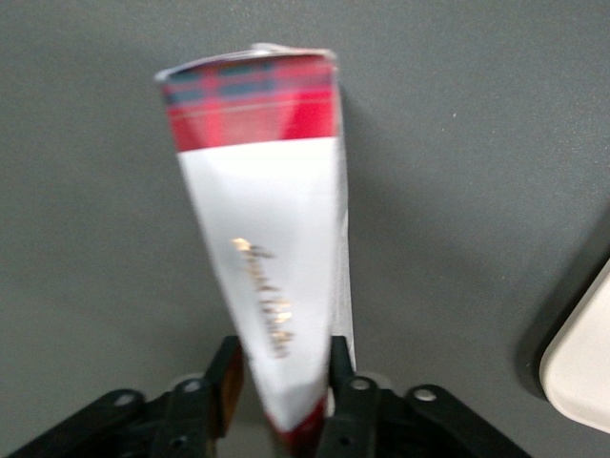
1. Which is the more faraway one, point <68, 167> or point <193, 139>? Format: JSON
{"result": "point <68, 167>"}
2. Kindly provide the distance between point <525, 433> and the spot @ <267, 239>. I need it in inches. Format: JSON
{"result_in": 9.5}
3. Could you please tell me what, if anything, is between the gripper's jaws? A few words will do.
A tapered end of a packet or carton
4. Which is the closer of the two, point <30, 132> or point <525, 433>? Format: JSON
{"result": "point <30, 132>"}
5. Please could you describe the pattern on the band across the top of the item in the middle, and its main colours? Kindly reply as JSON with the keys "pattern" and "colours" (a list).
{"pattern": "plaid", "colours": ["red", "dark blue"]}
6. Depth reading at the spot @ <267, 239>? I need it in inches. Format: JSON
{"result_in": 3.2}
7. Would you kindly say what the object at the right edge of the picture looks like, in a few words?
A pale object with a rounded corner
